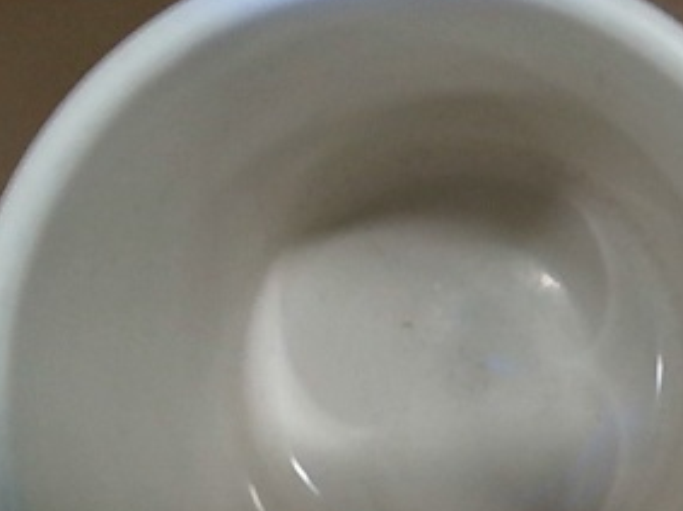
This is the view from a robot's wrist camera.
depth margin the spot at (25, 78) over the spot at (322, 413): 0.064 m.
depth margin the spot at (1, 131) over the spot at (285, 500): 0.070 m.
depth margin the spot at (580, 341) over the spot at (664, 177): 0.040 m.
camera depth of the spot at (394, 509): 0.176 m.
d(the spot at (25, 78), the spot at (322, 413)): 0.119 m.
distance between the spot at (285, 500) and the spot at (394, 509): 0.020 m.
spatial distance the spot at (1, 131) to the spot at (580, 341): 0.152 m.
